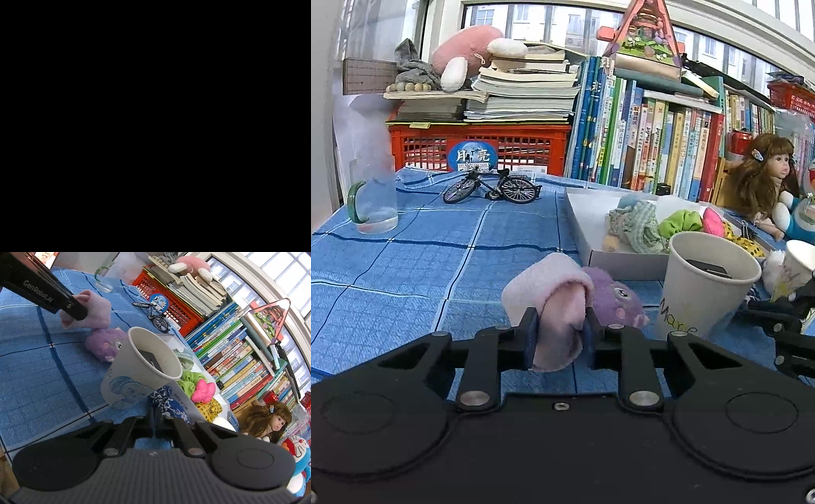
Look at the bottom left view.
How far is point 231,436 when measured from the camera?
0.222 feet

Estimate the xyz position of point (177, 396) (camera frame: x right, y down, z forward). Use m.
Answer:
(0.044, 0.038, 0.263)

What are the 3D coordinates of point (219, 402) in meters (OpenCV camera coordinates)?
(0.219, 0.088, 0.441)

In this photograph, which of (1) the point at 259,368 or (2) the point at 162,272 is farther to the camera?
(2) the point at 162,272

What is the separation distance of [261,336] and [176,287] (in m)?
0.404

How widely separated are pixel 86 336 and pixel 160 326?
1.144 feet

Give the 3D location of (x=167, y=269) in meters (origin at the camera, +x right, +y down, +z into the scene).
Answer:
(0.055, -0.430, 0.467)

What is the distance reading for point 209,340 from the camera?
53.3 centimetres

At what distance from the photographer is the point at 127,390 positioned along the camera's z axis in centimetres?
15.7

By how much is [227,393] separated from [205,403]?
1.175 feet

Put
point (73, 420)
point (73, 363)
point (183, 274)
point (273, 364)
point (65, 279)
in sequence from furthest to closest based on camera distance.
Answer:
1. point (183, 274)
2. point (273, 364)
3. point (65, 279)
4. point (73, 363)
5. point (73, 420)

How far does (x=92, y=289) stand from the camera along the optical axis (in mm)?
348

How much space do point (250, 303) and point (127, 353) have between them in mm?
691

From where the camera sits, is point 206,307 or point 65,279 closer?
point 65,279

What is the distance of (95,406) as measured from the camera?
0.536 ft

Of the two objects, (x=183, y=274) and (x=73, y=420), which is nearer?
(x=73, y=420)

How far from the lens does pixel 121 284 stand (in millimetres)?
543

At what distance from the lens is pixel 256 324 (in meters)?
0.455

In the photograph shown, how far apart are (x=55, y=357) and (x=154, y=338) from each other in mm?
137

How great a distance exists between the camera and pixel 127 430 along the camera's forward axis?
76 mm

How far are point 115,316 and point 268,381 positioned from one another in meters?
0.579

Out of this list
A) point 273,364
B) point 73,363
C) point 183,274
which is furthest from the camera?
point 183,274

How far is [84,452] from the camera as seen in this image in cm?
5.2
